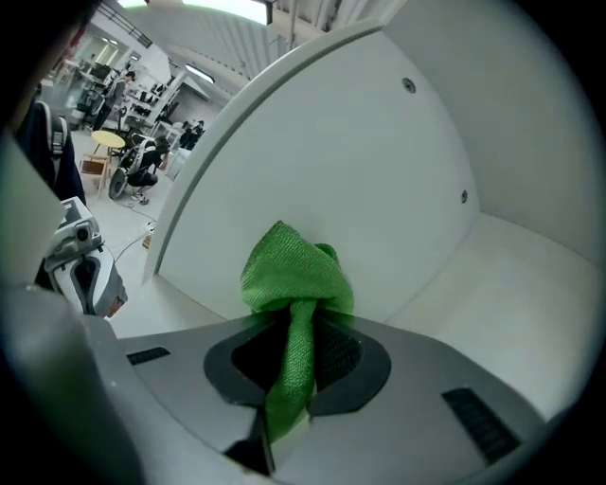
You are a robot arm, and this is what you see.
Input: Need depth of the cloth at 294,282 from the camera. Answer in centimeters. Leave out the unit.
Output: 9.7
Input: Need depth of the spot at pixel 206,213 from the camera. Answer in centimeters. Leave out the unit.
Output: 9.3
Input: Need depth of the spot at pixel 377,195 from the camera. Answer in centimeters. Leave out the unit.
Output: 10.3
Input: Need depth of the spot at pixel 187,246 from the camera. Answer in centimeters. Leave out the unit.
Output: 9.8
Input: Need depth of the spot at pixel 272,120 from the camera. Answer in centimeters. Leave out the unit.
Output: 7.8
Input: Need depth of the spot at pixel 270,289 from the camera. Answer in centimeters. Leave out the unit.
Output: 9.6
